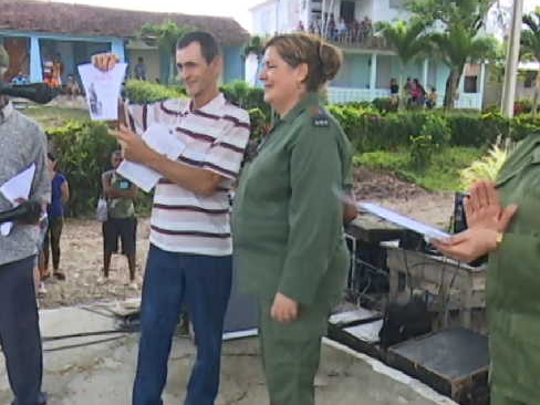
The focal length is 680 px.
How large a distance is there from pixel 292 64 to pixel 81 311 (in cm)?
306

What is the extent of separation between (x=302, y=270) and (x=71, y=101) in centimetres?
1793

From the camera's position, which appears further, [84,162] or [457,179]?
[457,179]

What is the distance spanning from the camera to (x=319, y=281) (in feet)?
7.30

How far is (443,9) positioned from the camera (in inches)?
946

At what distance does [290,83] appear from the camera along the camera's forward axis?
7.57ft

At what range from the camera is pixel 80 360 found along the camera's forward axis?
3.86 meters

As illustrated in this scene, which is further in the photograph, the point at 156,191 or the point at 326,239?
the point at 156,191

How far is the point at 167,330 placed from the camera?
2.80 meters

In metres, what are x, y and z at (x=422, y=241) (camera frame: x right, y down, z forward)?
(1.07, 0.28, 4.80)

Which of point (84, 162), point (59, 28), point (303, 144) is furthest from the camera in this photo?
point (59, 28)

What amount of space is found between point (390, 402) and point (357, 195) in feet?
30.8

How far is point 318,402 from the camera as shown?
135 inches

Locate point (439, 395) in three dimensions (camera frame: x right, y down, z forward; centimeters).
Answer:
(89, 101, 353)

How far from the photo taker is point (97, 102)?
2617 millimetres

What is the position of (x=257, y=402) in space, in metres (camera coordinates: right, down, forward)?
(-0.06, 1.01, 3.41)

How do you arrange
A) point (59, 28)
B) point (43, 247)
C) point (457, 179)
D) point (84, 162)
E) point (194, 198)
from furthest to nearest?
point (59, 28), point (457, 179), point (84, 162), point (43, 247), point (194, 198)

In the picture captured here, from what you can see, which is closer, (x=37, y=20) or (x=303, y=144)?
(x=303, y=144)

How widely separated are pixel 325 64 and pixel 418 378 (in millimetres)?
2233

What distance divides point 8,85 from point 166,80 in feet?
85.0

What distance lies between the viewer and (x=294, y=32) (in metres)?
2.34

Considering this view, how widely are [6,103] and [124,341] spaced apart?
1854 mm

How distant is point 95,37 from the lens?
86.3ft
